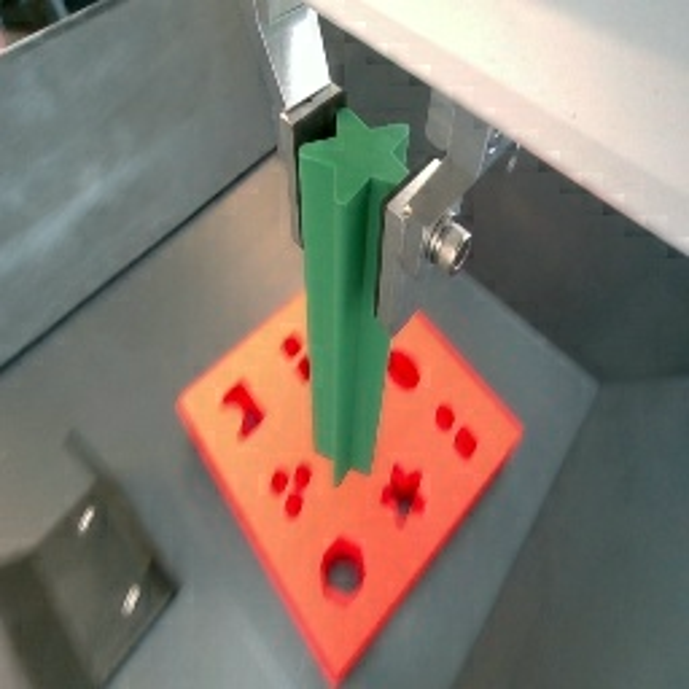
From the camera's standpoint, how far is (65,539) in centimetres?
38.3

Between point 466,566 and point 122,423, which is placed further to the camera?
point 122,423

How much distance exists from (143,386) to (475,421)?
34.7 centimetres

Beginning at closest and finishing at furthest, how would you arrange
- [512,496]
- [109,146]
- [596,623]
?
[596,623] < [512,496] < [109,146]

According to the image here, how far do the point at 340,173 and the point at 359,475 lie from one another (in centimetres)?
27.5

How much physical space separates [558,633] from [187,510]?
0.328 metres

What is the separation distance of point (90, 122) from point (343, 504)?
0.451 meters

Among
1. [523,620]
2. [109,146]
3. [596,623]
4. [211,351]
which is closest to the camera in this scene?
[596,623]

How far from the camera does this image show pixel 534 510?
0.405 metres

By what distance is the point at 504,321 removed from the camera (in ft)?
1.639

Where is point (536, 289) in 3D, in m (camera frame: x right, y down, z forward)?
(0.223, -0.046, 0.466)

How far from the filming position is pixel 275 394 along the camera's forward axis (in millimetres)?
399

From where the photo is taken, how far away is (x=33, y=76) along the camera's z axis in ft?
1.541

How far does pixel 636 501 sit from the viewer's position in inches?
13.65

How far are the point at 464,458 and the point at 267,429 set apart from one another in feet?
0.583

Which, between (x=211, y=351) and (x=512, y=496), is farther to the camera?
(x=211, y=351)

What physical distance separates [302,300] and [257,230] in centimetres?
15.2

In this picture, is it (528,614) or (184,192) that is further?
(184,192)

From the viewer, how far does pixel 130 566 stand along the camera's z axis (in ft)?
1.226

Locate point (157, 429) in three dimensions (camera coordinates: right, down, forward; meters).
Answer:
(-0.187, 0.067, 0.438)

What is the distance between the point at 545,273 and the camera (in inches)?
17.73

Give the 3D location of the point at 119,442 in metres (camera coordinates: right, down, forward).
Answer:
(-0.224, 0.076, 0.431)

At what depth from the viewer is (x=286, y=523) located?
13.71 inches
